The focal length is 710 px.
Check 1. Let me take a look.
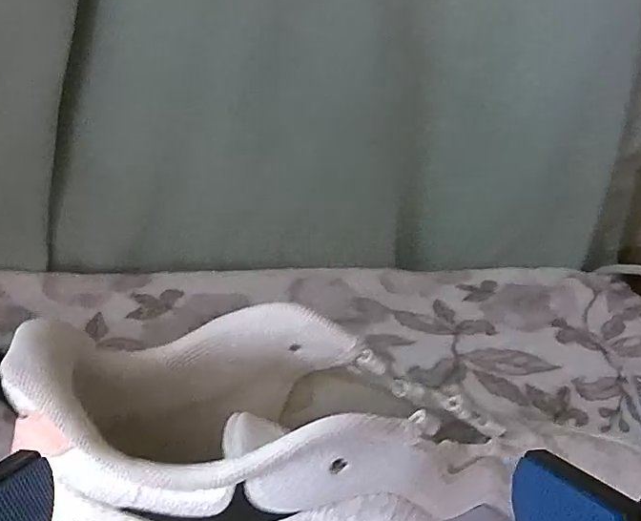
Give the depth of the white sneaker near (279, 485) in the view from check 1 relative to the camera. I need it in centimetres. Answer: 17.5 centimetres
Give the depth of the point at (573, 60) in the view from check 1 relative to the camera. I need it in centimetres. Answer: 43.4 centimetres
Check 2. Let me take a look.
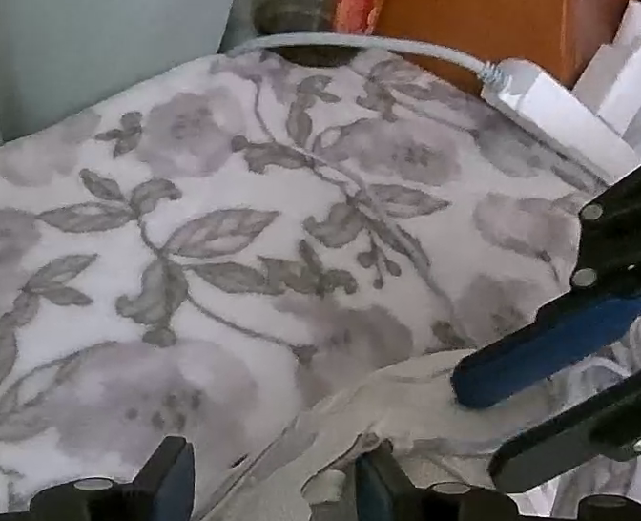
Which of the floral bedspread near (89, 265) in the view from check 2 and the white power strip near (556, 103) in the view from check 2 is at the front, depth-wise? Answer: the floral bedspread
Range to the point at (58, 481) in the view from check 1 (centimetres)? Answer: 17.9 centimetres
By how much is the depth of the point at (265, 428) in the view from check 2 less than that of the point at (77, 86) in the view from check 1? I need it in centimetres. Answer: 15.1 centimetres
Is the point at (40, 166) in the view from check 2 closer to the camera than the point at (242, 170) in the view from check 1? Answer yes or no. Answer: yes
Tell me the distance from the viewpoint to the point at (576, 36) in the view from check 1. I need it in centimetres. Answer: 42.5 centimetres
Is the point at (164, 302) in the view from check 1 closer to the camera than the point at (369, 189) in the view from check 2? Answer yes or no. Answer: no
